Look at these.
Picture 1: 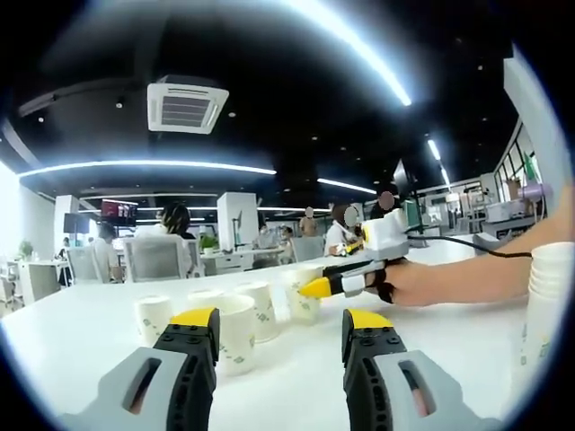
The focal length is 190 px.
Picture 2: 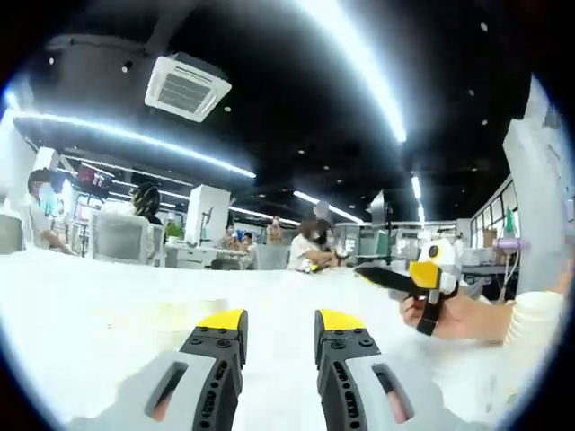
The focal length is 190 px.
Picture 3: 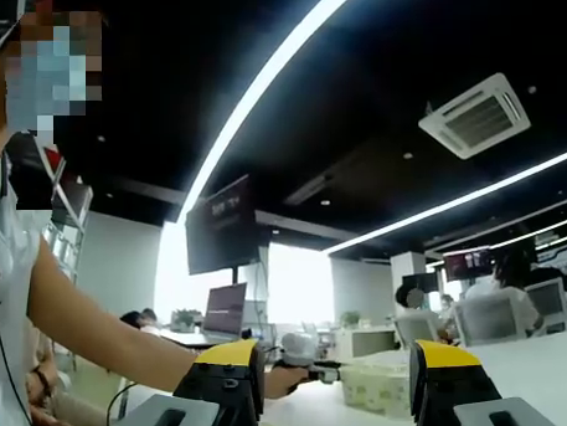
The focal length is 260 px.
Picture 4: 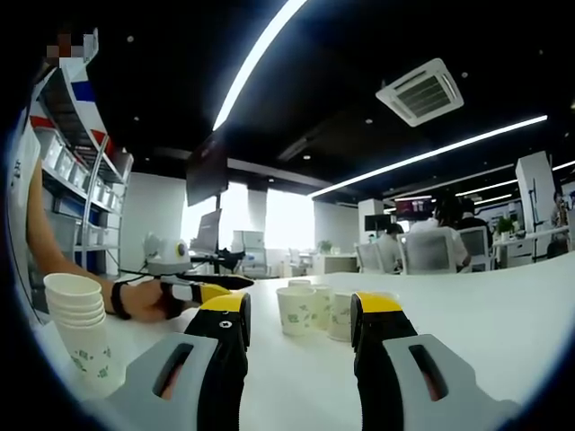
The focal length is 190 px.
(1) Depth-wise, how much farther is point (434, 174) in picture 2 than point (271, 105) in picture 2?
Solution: Approximately 33.4 inches
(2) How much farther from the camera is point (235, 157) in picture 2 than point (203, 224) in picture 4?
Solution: 99.4 inches
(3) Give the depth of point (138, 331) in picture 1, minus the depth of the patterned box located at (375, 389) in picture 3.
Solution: -6.2 inches
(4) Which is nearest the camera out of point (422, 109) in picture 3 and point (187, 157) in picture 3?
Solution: Point (422, 109) in picture 3
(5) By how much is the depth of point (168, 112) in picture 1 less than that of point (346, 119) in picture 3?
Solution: 36.6 inches
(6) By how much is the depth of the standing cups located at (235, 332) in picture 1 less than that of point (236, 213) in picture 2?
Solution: 225.5 inches
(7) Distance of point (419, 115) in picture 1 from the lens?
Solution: Approximately 85.1 inches
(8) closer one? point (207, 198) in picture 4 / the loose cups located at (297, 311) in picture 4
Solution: The loose cups located at (297, 311) in picture 4
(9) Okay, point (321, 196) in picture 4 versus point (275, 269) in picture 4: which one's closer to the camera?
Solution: Point (275, 269) in picture 4
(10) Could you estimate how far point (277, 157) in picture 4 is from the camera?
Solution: Approximately 166.7 inches
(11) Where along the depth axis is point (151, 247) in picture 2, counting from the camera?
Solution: Approximately 43.5 inches
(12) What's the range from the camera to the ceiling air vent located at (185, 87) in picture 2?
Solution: Approximately 59.2 inches
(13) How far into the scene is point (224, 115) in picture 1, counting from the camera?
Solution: Approximately 89.5 inches
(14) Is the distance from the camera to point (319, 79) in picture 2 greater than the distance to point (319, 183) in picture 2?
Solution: No
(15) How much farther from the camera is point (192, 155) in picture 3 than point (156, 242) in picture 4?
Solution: 120.3 inches
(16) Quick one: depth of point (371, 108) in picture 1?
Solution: Approximately 87.8 inches
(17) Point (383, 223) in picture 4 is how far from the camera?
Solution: Approximately 144.3 inches
